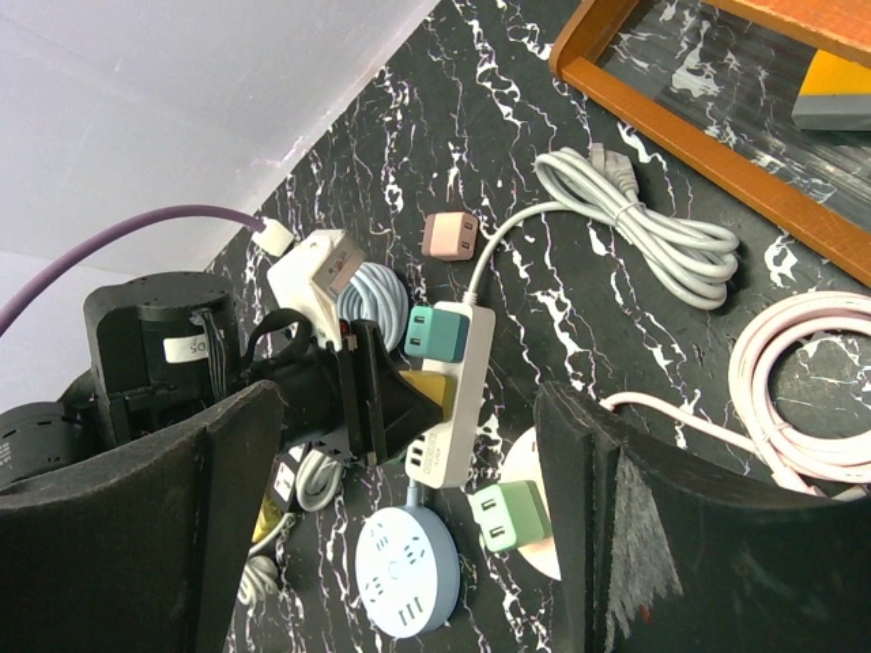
Q1. If this image is rotated 90 degrees clockwise, would the green plug at (511, 517) end up above or below the gripper? Answer in JSON.
A1. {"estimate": "below"}

Q2. If the photo were read like a map with north at the top, which of the green plug at (511, 517) or the loose pink plug at (449, 234) would be further north? Answer in JSON.
A2. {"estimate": "the loose pink plug"}

Q3. If someone viewed this photo upside down, would the loose pink plug at (449, 234) look higher than the yellow plug at (438, 395) to them? Answer in JSON.
A3. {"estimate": "no"}

Q4. If the photo were a map with north at the top, would the yellow plug at (438, 395) be south of the green plug at (511, 517)? Answer in JSON.
A4. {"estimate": "no"}

